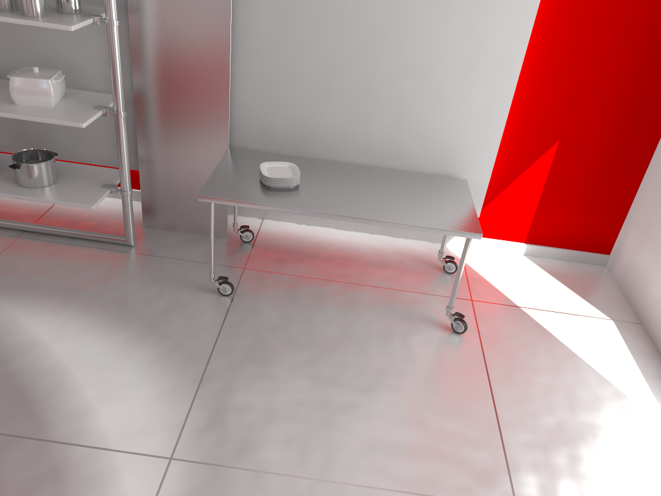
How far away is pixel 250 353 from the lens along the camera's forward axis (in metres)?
3.07

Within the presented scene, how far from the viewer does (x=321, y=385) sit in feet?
9.63

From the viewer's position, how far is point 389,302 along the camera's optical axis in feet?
11.8

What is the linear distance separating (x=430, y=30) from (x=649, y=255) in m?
2.03

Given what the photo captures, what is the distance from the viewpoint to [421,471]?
101 inches

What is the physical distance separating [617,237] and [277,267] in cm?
249

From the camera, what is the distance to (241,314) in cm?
335

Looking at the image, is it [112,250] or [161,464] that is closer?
[161,464]

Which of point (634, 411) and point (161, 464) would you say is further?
point (634, 411)

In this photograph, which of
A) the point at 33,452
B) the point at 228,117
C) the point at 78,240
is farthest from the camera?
the point at 78,240

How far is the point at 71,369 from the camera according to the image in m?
2.84

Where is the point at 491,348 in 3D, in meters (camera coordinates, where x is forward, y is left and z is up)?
(3.34, -0.94, -0.59)

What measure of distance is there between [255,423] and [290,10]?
7.45 feet

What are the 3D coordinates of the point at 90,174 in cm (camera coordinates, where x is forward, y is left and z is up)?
(374, 157, 48)

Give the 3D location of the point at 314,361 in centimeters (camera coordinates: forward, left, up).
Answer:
(308, 8, -61)

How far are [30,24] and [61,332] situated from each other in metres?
1.58

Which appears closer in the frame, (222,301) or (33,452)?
(33,452)

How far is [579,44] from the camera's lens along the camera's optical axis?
353cm

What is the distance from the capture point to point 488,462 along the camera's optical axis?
8.67ft

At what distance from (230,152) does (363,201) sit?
38.2 inches

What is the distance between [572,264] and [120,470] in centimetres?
338

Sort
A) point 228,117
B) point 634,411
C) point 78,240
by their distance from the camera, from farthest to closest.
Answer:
point 78,240 > point 228,117 > point 634,411

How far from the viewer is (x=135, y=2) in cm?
327
